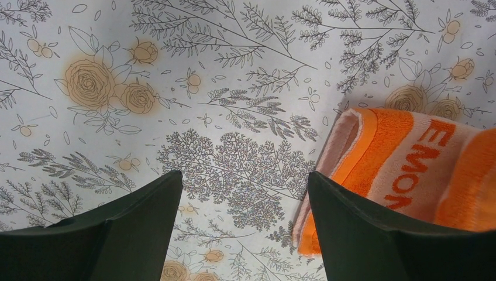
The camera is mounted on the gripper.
What's the lateral misalignment of the orange towel at pixel [412, 159] relative to the jaws? 14.6cm to the right.
Along the direction of approach, how far does the orange towel at pixel [412, 159] lie ahead of the tips? ~4.9cm.
Current distance from fingertips to the orange lettering at pixel [440, 126]? ~18.2cm.
